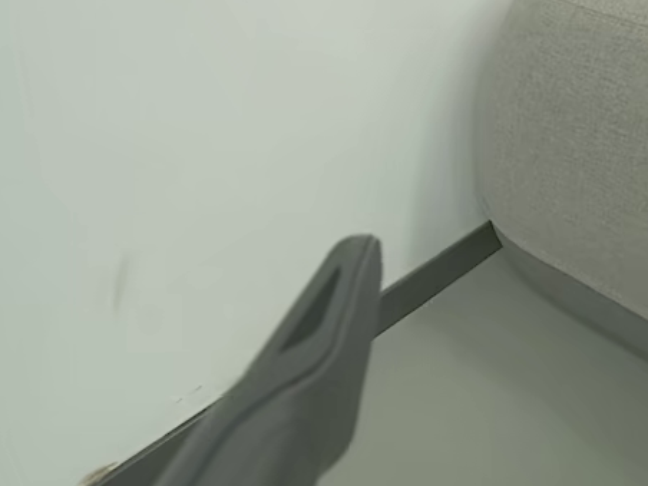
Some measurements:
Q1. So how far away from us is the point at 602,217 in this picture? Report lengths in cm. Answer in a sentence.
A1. The camera is separated from the point at 602,217 by 49.5 cm.

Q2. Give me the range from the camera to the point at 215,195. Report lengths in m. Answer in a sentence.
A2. The distance from the camera to the point at 215,195 is 0.522 m.

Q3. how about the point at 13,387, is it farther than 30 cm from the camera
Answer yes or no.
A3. Yes.

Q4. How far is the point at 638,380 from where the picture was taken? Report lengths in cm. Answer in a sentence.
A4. Measured from the camera, the point at 638,380 is 59.7 cm away.

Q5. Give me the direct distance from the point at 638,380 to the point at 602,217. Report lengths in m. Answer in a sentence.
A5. Between the point at 638,380 and the point at 602,217, the distance is 0.190 m.

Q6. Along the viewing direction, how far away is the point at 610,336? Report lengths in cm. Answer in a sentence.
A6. The distance between the lens and the point at 610,336 is 62.5 cm.

